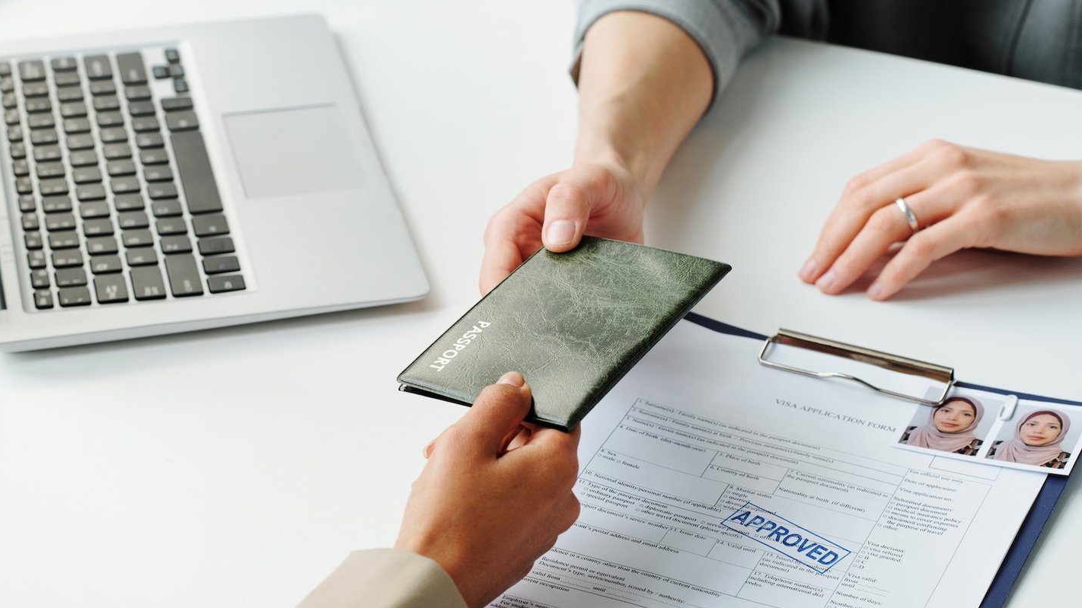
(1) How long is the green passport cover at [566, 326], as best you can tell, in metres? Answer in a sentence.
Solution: In real life, the green passport cover at [566, 326] is about 0.146m long.
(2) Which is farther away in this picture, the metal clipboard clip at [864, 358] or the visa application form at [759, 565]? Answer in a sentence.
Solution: Of the metal clipboard clip at [864, 358] and the visa application form at [759, 565], the one with the larger depth is the metal clipboard clip.
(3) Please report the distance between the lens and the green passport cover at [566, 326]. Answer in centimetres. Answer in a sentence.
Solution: Measured from the camera, the green passport cover at [566, 326] is 72.2cm away.
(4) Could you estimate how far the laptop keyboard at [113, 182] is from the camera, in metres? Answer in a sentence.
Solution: Relative to the camera, the laptop keyboard at [113, 182] sits at a depth of 0.889m.
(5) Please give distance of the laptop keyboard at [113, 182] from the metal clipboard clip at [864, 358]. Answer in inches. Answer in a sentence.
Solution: The segment joining the laptop keyboard at [113, 182] and the metal clipboard clip at [864, 358] has a length of 15.2in.
